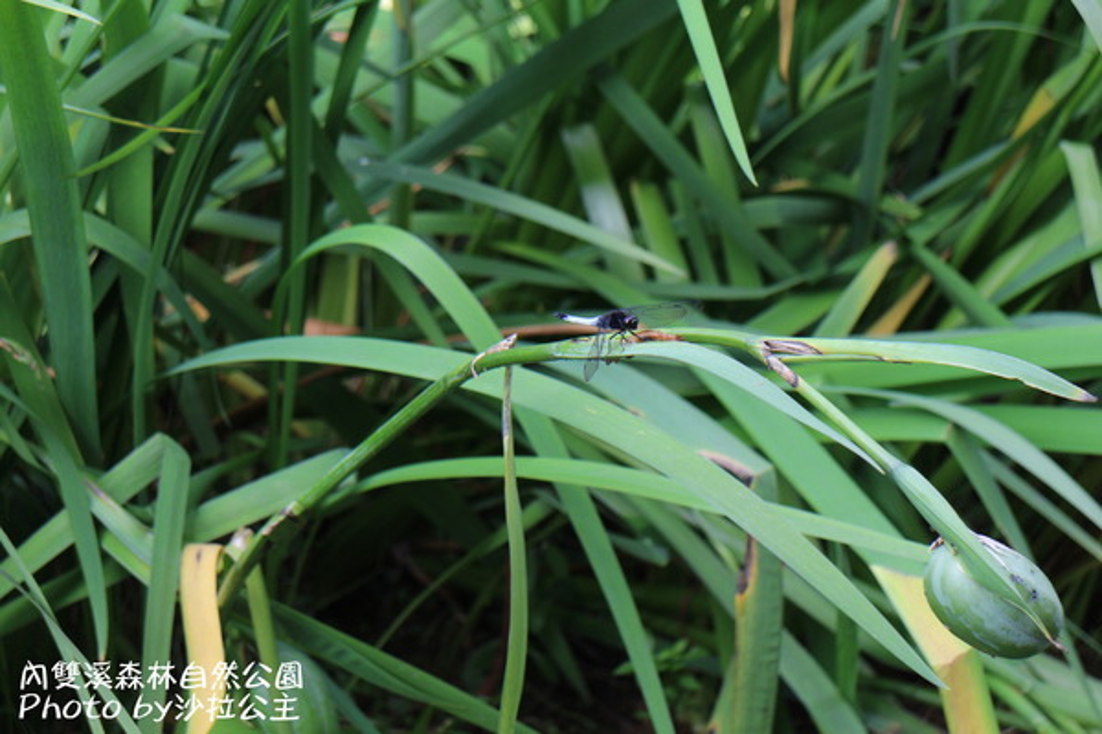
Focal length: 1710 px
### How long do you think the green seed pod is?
Roughly 50 millimeters

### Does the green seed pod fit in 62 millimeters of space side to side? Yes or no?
Yes

